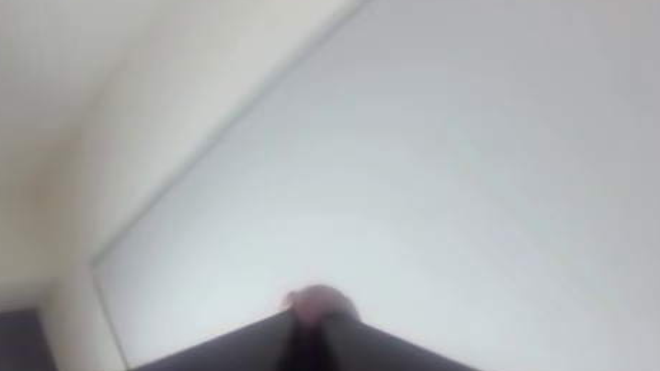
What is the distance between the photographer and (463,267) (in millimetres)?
782

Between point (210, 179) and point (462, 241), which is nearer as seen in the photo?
point (462, 241)

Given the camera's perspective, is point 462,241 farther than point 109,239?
No

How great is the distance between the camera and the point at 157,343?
120.5 centimetres

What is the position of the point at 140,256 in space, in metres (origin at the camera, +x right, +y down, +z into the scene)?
(-0.498, 0.186, 1.219)

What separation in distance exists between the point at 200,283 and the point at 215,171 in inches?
10.50

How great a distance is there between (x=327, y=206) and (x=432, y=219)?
20.6 cm

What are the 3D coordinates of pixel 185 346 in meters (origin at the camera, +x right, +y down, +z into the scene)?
(-0.360, 0.402, 1.144)

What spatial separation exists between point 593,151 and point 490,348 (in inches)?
14.09

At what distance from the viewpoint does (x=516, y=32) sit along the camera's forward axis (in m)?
0.73

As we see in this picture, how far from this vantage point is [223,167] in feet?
3.44

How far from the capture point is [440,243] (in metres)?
0.80

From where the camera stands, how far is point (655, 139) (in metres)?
0.61

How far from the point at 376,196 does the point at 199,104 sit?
47.4 cm

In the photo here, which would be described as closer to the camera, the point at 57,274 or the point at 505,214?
the point at 505,214

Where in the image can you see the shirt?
[322, 300]

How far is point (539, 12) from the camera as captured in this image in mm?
704

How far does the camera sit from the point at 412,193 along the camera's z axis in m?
0.83
